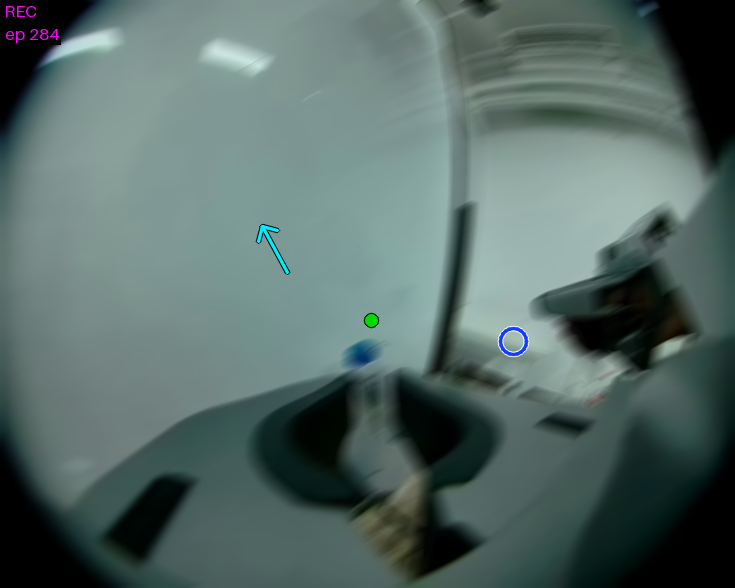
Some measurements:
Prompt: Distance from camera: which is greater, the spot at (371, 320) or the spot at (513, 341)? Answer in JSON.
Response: {"answer": "spot at (513, 341)"}

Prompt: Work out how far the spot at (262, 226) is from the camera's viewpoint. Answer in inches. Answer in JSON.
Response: {"answer_in": 2.6}

